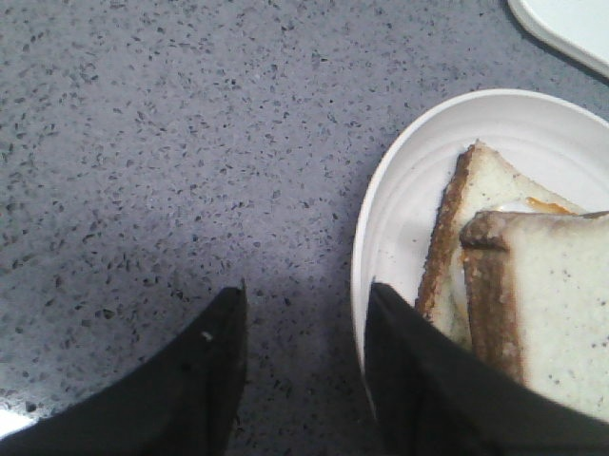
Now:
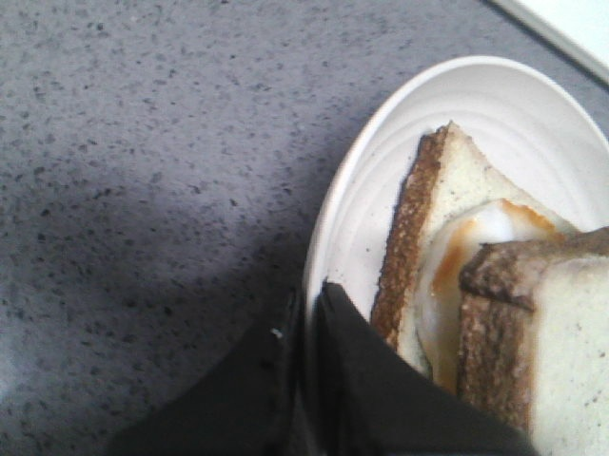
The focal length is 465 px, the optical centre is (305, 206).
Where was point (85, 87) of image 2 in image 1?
[224, 126]
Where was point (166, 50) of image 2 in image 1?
[281, 98]
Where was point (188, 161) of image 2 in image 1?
[299, 182]
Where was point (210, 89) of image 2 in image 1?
[315, 126]
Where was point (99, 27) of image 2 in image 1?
[233, 82]
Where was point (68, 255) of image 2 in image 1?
[212, 250]
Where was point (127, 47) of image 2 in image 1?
[253, 95]
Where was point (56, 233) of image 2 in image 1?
[204, 233]
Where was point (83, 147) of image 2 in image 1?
[222, 170]
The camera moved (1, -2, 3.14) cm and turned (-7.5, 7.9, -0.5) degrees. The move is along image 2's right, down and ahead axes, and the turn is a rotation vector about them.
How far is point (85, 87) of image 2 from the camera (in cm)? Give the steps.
Same point in image 1: (224, 126)
Lens distortion: small
Corrected for the turn = (224, 126) rotated by (7.5, -7.9, 0.5) degrees = (153, 56)
Disparity in x = 153 - 85 = 68 px
Pixels from centre = 153 - 305 = -152 px
Depth = (focal length * move right - pixels from centre * move ahead) / disparity = (465 * 1 - (-152) * 3.14) / 68 = (465 - (-477.28)) / 68 = 942.28 / 68 = 13.9 cm
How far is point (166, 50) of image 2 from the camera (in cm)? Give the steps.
Same point in image 1: (281, 98)
Lens distortion: small
Corrected for the turn = (281, 98) rotated by (7.5, -7.9, 0.5) degrees = (215, 28)
Disparity in x = 215 - 166 = 49 px
Pixels from centre = 215 - 305 = -90 px
Depth = (focal length * move right - pixels from centre * move ahead) / disparity = (465 * 1 - (-90) * 3.14) / 49 = (465 - (-282.6)) / 49 = 747.6 / 49 = 15.3 cm
